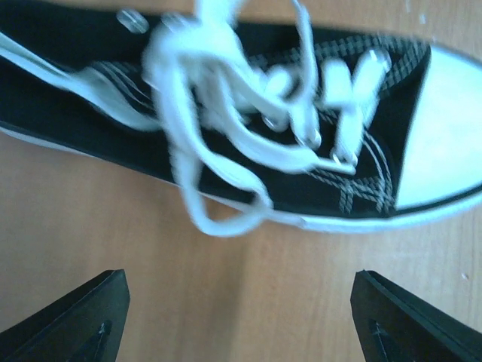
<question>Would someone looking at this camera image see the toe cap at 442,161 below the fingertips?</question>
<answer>no</answer>
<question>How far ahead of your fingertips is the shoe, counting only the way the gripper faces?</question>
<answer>roughly 1.7 inches</answer>
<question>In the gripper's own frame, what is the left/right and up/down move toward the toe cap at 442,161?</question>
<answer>right: 3.1 inches / up: 1.2 inches</answer>
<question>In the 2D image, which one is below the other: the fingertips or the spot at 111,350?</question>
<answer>the spot at 111,350</answer>
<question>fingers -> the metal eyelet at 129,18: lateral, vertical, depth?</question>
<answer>left: 1.8 inches / up: 3.2 inches / forward: 2.5 inches</answer>
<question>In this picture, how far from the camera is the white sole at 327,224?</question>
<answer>roughly 5.1 inches</answer>
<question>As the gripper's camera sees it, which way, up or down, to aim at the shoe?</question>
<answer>up</answer>
